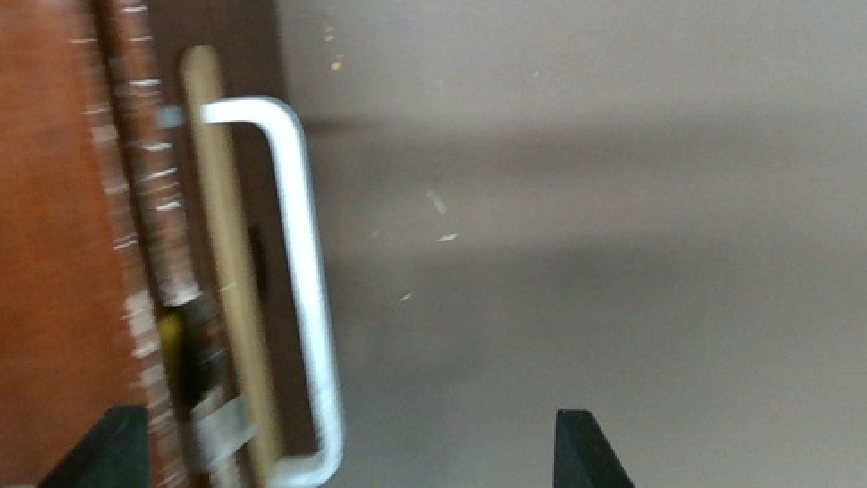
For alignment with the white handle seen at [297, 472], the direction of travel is left.
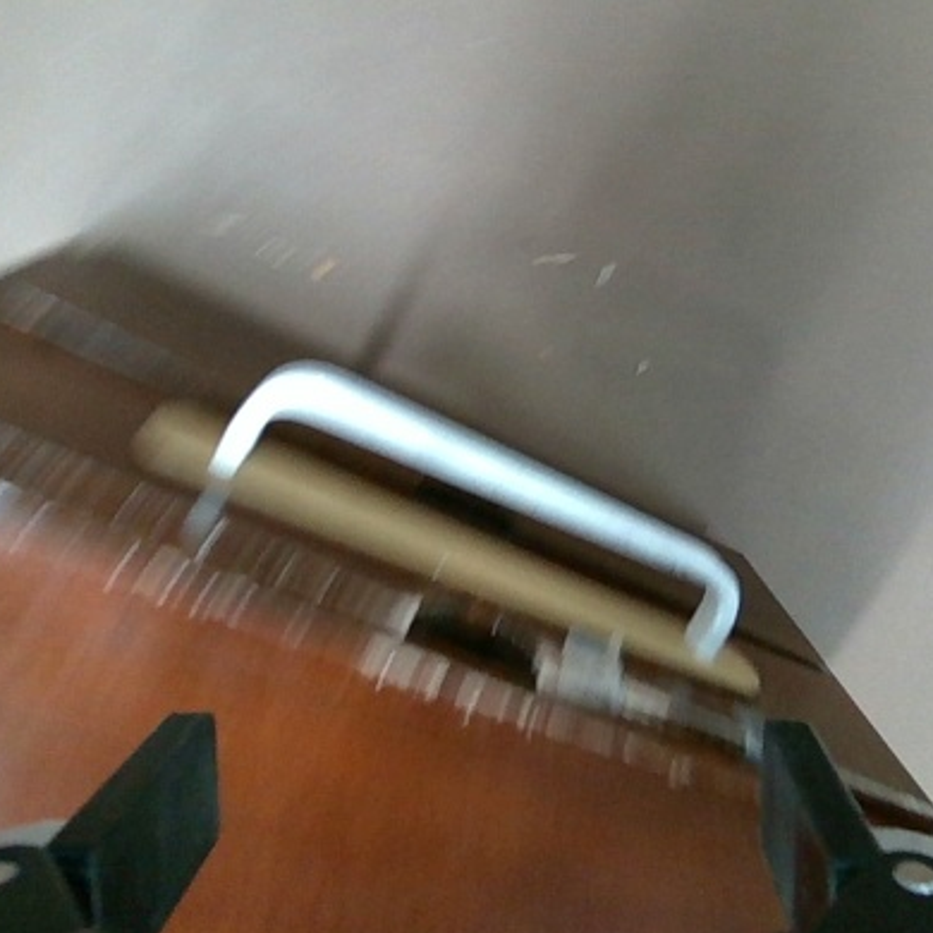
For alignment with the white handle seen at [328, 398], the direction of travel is left.
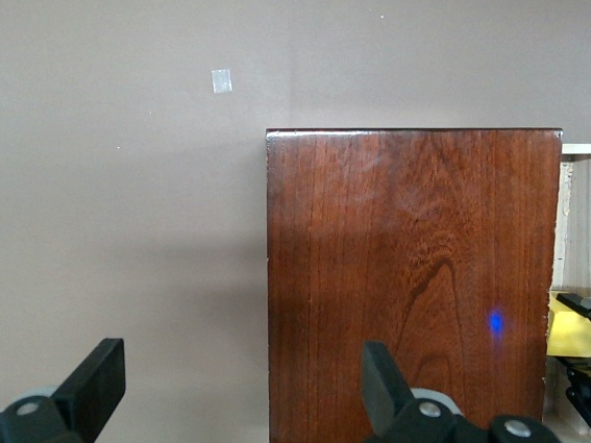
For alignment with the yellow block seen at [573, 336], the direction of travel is right.
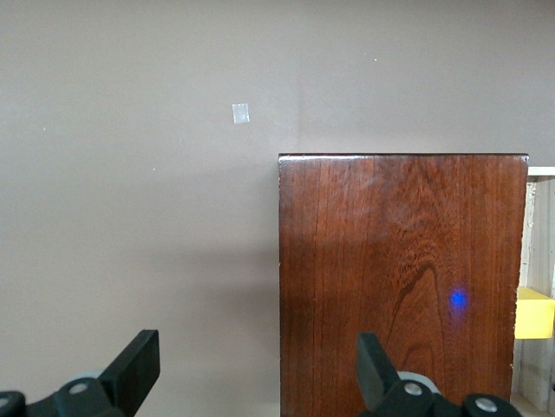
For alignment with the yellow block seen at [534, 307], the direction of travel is right.
